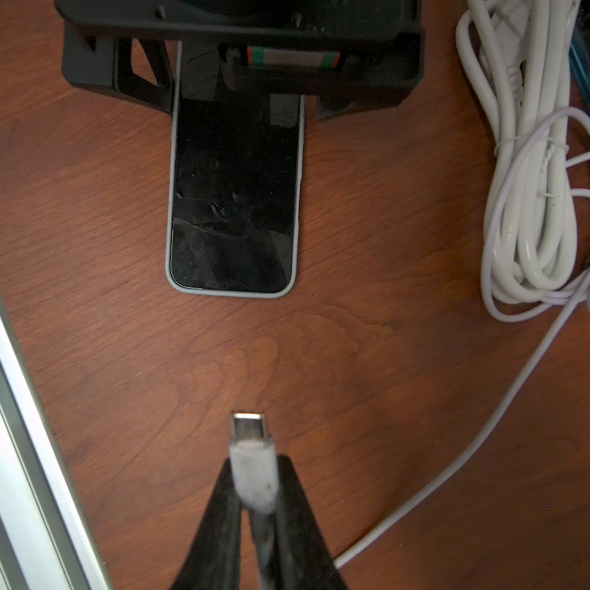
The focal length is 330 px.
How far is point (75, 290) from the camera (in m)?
0.190
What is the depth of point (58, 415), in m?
0.186
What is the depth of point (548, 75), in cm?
17.5
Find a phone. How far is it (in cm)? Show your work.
Pixel: (237, 132)
Endpoints: (171, 166), (300, 173)
Size in pixels = sqrt((300 - 171)^2 + (173 - 166)^2) = 129 px
Real size ≈ 7.6 cm
Depth = focal length * real size / size in pixels = 330 * 7.6 / 129 = 19.4 cm
